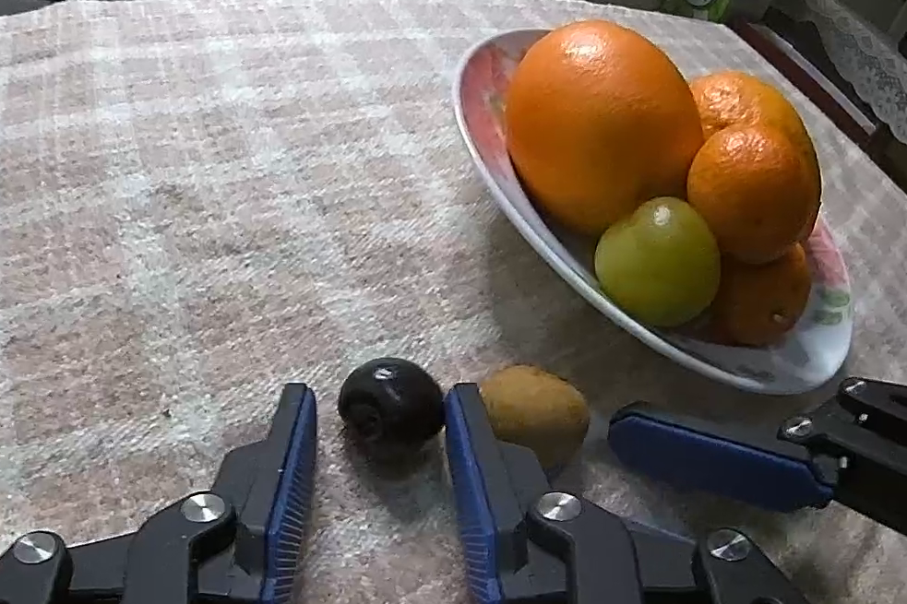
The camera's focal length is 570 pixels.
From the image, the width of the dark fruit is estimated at 2.3 cm.
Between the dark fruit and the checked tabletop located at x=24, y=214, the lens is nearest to the dark fruit.
